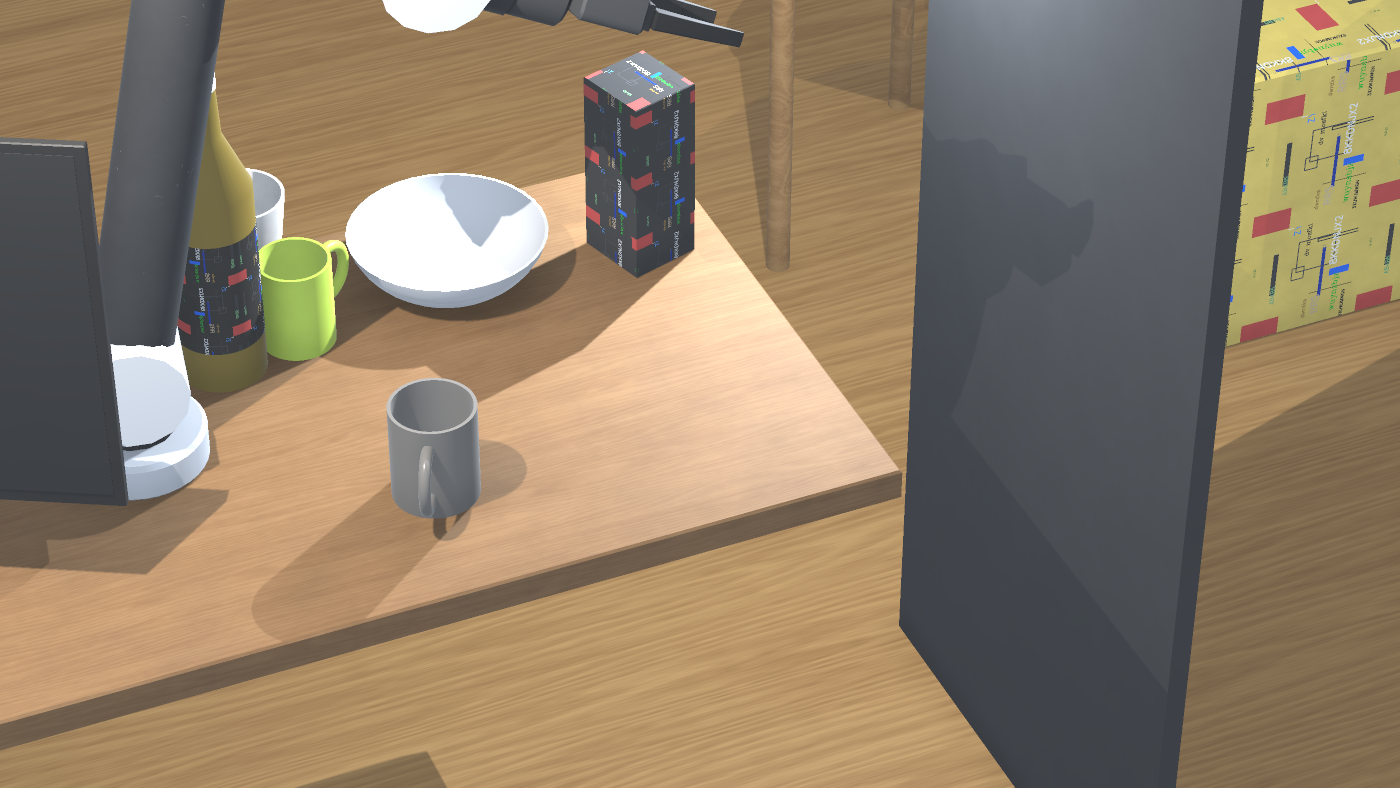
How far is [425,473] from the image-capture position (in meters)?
3.015

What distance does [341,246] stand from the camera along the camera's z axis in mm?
3267

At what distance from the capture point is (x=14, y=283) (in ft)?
9.312

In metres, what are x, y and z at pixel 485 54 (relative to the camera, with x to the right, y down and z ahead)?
(-0.276, -0.437, 4.883)

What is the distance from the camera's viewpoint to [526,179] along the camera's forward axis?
4662 mm

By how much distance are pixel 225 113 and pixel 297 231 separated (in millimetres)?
278

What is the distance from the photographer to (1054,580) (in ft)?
11.804

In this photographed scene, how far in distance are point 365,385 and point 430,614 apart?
288 mm

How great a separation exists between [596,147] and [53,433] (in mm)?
608

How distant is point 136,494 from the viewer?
308.9 cm

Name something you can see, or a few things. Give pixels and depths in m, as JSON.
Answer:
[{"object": "bowl", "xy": [447, 238], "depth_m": 3.376}, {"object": "box", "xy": [639, 163], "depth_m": 3.268}]

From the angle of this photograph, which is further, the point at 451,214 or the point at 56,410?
the point at 451,214

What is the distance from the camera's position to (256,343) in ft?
10.505

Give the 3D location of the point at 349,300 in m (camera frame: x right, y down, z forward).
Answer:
(-0.307, -0.082, 3.314)

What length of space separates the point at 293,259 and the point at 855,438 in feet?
1.677

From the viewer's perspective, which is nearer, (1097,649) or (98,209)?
(1097,649)

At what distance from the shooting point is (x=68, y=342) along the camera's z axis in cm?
286.9

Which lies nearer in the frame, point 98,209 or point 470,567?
point 470,567
